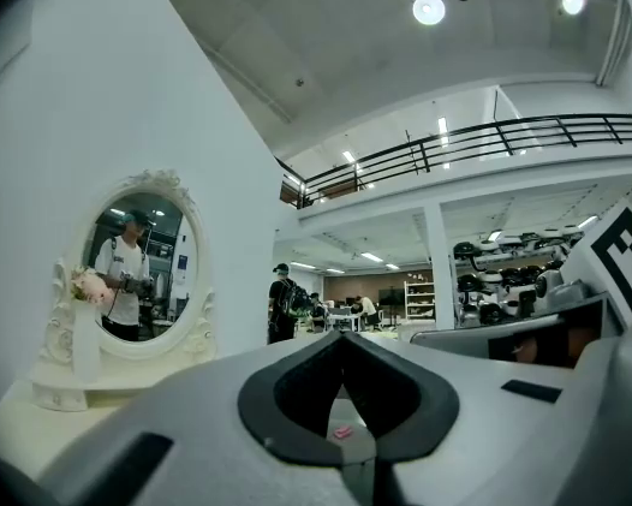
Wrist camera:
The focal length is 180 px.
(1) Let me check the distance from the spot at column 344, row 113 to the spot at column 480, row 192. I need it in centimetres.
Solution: 336 centimeters.
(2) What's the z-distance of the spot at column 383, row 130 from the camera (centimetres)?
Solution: 383 centimeters.
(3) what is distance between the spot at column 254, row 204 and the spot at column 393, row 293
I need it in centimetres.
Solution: 623 centimeters.
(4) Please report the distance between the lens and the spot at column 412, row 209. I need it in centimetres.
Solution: 235 centimeters.
